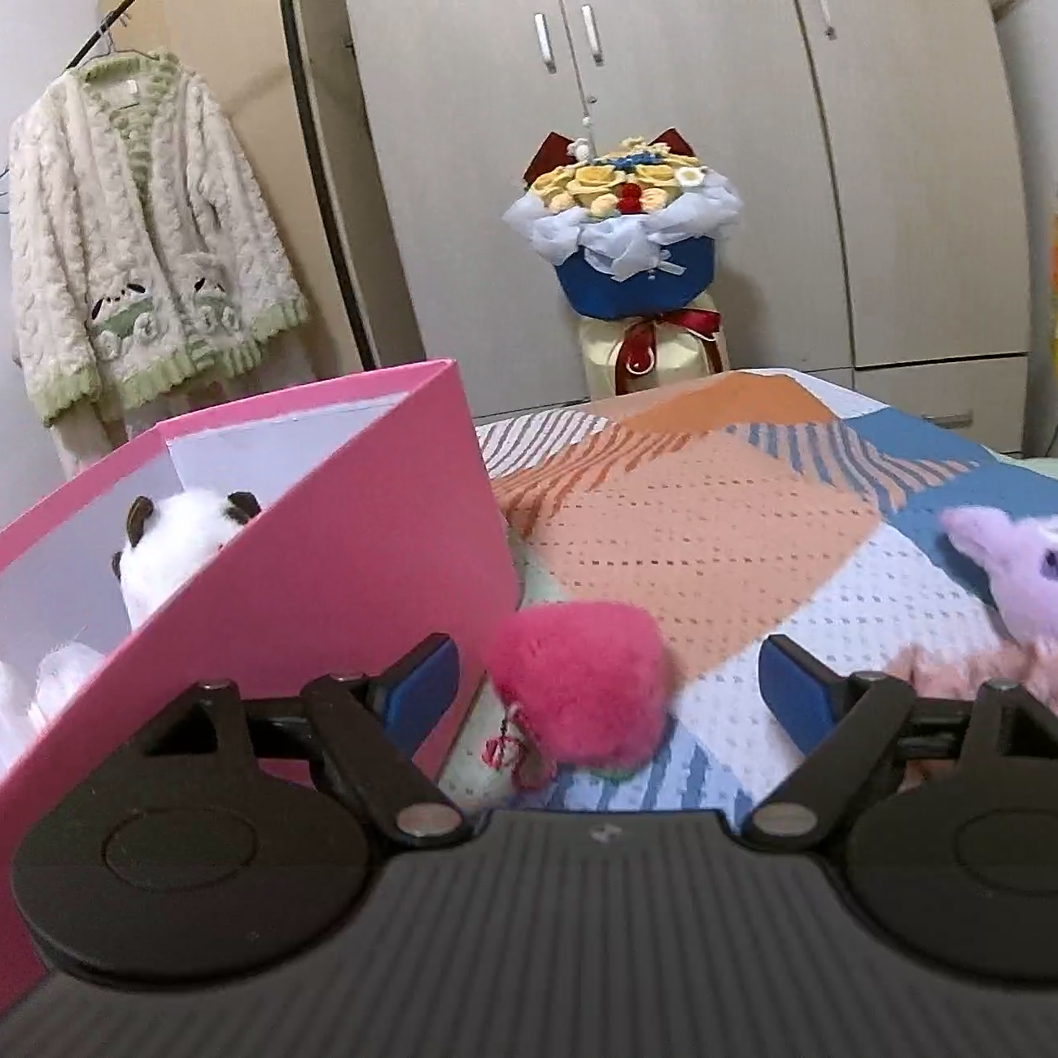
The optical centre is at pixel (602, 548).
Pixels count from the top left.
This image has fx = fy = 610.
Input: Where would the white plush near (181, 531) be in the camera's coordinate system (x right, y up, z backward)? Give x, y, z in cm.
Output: -14.7, -1.1, -17.6
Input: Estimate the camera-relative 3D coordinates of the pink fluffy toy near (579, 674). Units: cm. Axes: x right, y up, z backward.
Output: -0.7, -5.2, -17.5
